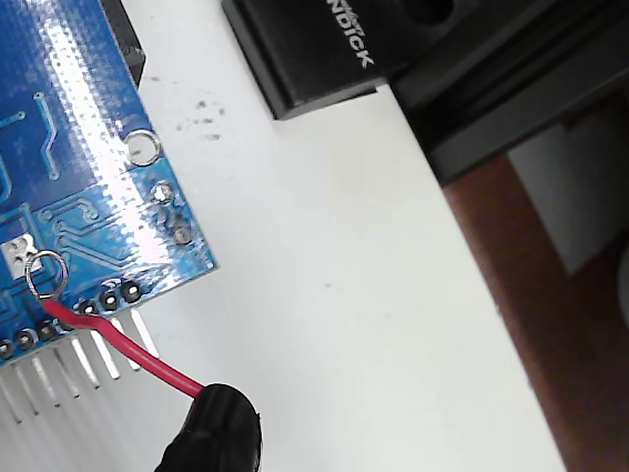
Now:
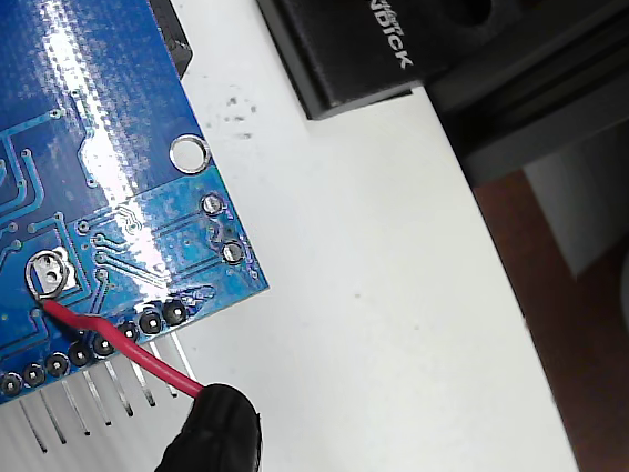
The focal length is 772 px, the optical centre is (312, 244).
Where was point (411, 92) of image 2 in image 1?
[375, 91]
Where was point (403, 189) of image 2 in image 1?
[369, 183]
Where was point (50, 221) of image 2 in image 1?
[17, 211]
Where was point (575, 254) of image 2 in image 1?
[570, 252]
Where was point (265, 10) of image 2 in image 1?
[232, 18]
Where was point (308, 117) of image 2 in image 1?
[275, 117]
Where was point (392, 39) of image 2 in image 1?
[353, 40]
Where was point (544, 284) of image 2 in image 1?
[540, 283]
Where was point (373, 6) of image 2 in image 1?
[334, 9]
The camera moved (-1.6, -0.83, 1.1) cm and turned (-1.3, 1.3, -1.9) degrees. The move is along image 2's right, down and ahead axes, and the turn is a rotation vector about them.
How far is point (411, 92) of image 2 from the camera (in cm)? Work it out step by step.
Match in image 1: (375, 91)
Lens distortion: small
Corrected for the turn = (375, 91) rotated by (1.3, -1.3, 1.9) degrees = (363, 75)
Parallax in x = 363 − 411 = -48 px
Pixels from centre = 363 − 312 = 51 px
Depth = (focal length × move right − pixels from centre × move ahead) ÷ parallax = (772 × (-1.6) − 51 × 1.1) ÷ (-48) = (-1235.2 − 56.1) ÷ (-48) = -1291.3 ÷ (-48) = 26.9 cm
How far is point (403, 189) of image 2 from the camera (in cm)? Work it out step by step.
Match in image 1: (369, 183)
Lens distortion: small
Corrected for the turn = (369, 183) rotated by (1.3, -1.3, 1.9) degrees = (354, 167)
Parallax in x = 354 − 403 = -49 px
Pixels from centre = 354 − 312 = 42 px
Depth = (focal length × move right − pixels from centre × move ahead) ÷ parallax = (772 × (-1.6) − 42 × 1.1) ÷ (-49) = (-1235.2 − 46.2) ÷ (-49) = -1281.4 ÷ (-49) = 26.2 cm
